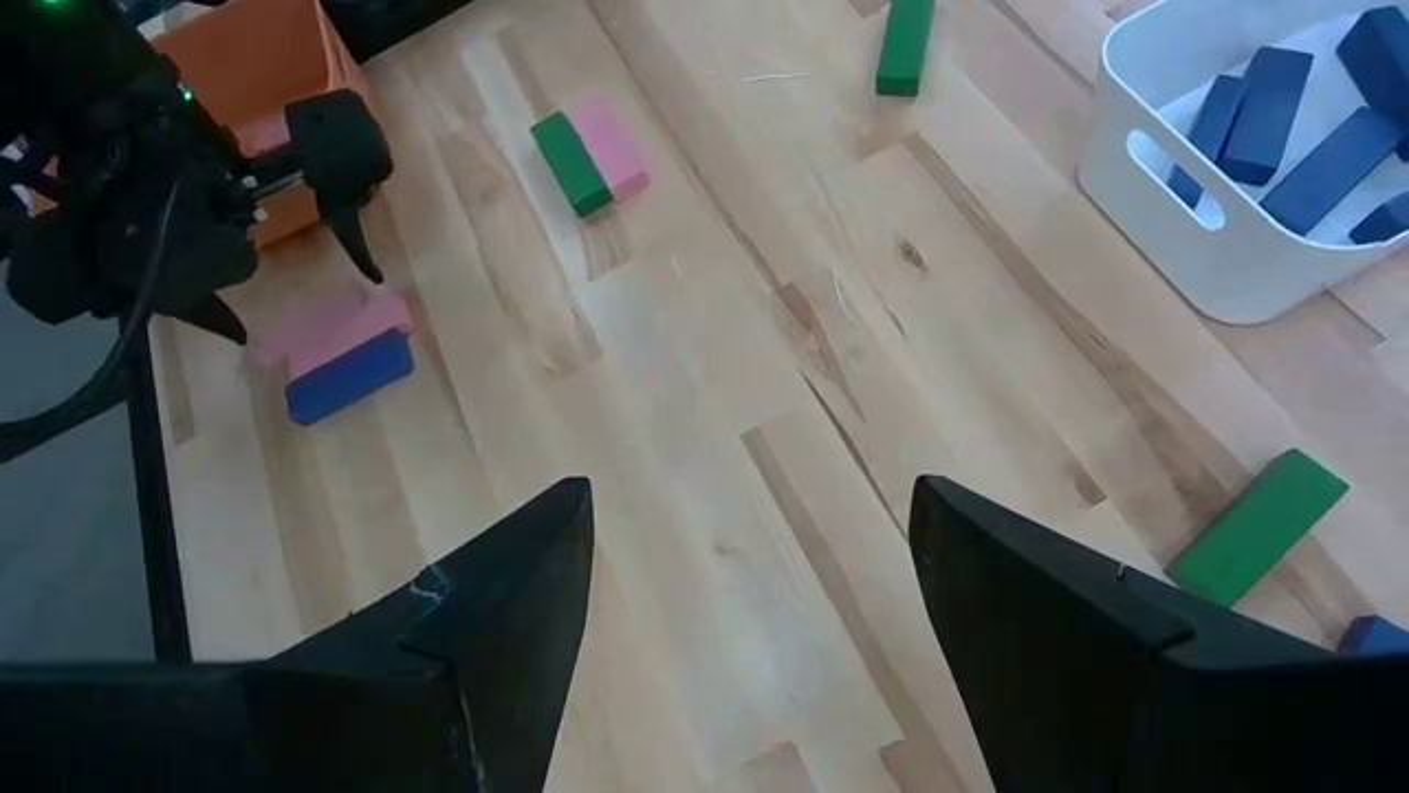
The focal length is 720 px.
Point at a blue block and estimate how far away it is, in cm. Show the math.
Pixel: (348, 377)
Endpoints: (290, 409), (409, 347)
Apparent size = √((409 − 290)² + (409 − 347)²) = 134 px
True size ≈ 7.8 cm
Depth = focal length × true size / apparent size = 720 × 7.8 / 134 = 41.9 cm
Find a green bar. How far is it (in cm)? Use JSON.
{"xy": [897, 69], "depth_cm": 41.3}
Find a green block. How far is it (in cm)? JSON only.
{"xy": [1293, 492], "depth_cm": 29.1}
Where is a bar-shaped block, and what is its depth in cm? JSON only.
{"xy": [1357, 146], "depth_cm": 33.5}
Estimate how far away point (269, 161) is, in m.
0.36
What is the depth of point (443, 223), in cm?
46.2
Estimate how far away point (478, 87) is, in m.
0.50
